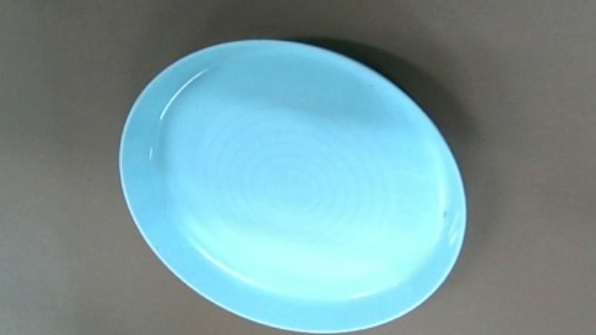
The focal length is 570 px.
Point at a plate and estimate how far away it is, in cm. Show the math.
Position in the image: (289, 181)
Endpoints: (123, 129), (462, 242)
Span in pixels = sqrt((462 - 123)^2 + (242 - 129)^2) = 357 px
Physical span: about 18.6 cm
Distance from the camera = focal length * physical span / span in pixels = 570 * 18.6 / 357 = 29.7 cm
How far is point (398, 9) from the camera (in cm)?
25.0
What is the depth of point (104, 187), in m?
0.343
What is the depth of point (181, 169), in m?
0.321
